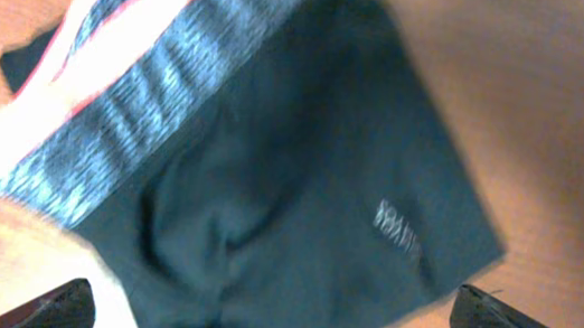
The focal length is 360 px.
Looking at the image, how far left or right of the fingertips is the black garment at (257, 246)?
left: 1.0 centimeters
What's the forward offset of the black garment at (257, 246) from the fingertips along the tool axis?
10.9 centimeters
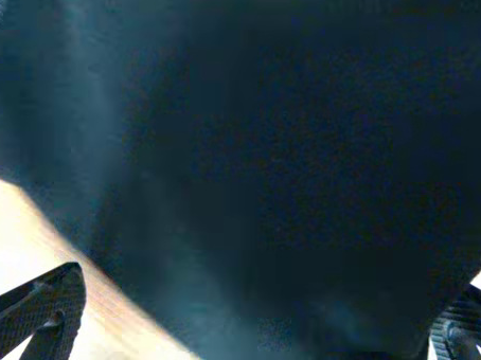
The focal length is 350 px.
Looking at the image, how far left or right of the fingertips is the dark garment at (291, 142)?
right: 1.3 centimeters
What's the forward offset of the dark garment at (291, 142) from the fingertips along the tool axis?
4.3 centimeters
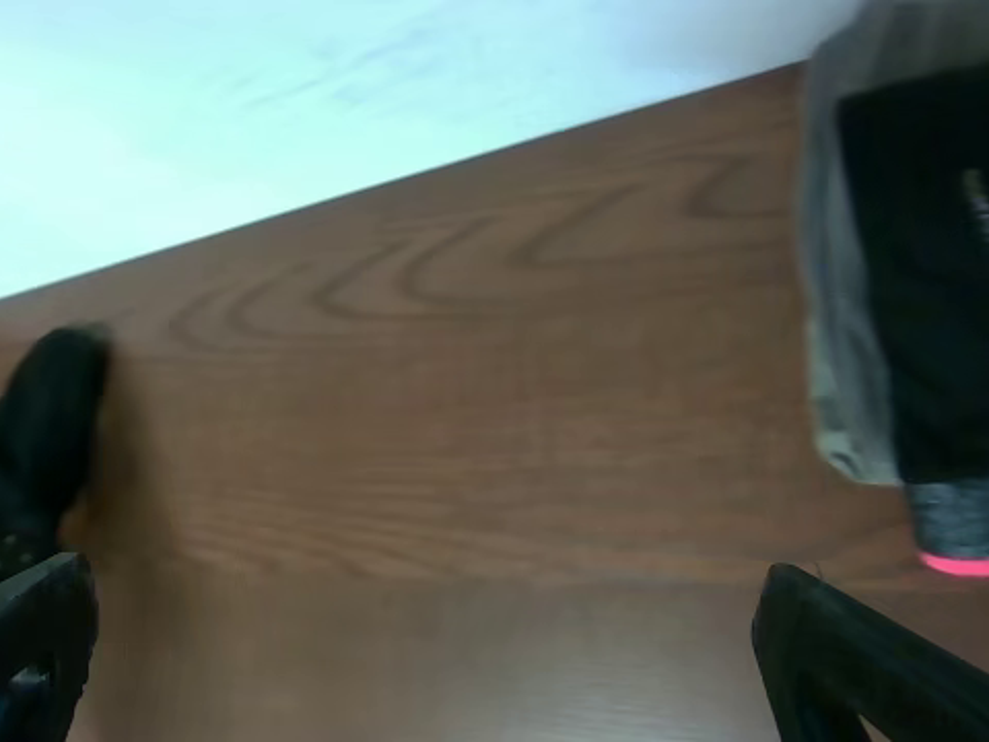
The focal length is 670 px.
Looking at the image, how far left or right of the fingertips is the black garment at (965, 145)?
right: 27.2 centimeters
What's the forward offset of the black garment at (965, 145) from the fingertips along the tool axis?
28.3 centimeters
